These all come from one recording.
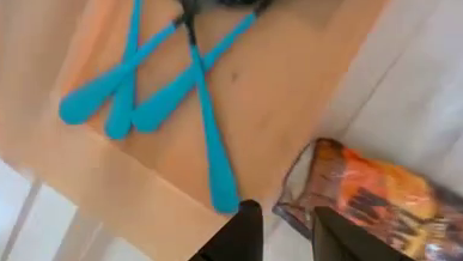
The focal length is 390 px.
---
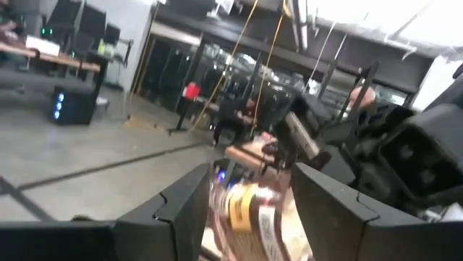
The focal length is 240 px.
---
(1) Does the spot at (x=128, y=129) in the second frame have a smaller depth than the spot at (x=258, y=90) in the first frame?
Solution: No
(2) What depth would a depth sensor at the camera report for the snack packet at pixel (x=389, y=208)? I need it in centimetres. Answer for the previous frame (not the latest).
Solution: Around 21.8 cm
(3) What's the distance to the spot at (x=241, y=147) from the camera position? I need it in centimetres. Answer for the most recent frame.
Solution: Around 221.8 cm
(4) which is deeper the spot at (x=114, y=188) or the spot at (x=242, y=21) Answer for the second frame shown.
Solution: The spot at (x=242, y=21)
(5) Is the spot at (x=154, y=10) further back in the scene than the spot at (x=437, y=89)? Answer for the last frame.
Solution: Yes
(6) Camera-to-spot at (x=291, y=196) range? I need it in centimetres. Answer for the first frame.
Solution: Around 25.0 cm
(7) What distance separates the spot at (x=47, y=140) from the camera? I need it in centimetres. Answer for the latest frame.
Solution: Around 279.2 cm
